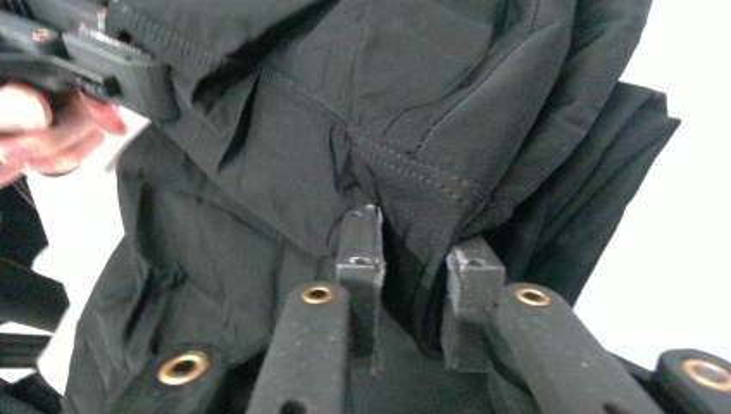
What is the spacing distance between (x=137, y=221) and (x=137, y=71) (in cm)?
6.7

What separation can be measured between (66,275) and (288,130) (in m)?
0.205

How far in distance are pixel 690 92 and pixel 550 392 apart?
11.3cm

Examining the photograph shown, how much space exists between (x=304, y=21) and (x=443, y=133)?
0.182 feet

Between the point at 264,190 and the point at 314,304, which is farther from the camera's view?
the point at 264,190

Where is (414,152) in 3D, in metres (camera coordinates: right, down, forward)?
(0.011, -0.012, 0.084)

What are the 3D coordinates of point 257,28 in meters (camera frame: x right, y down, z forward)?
(-0.032, -0.053, 0.110)

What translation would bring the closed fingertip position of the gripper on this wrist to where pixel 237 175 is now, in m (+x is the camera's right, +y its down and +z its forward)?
(-0.056, -0.018, 0.026)

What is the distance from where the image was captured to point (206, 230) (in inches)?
6.37

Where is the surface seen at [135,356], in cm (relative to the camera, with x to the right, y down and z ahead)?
(-10.0, 6.5, 16.2)

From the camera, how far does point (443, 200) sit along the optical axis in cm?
8.3

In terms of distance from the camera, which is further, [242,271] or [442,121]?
[242,271]

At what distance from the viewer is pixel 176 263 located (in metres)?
0.163

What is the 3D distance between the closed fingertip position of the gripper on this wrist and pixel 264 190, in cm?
4.9

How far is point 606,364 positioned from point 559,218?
57mm

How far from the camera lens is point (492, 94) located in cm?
7.8

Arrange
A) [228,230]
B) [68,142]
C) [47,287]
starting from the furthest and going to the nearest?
[47,287] > [68,142] > [228,230]

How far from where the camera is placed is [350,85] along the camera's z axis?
0.313 ft

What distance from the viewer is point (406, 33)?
0.298 ft

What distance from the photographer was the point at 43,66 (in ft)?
0.464

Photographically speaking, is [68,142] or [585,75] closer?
[585,75]

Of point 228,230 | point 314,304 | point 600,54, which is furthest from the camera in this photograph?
point 228,230

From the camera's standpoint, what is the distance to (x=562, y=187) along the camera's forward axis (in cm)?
9.7

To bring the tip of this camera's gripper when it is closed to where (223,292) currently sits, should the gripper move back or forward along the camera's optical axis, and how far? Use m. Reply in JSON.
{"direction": "forward", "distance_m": 0.035}

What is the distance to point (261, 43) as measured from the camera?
111mm

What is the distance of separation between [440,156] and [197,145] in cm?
9.9

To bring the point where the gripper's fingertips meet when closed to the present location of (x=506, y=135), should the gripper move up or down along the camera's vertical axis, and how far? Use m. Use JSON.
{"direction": "up", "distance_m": 0.022}
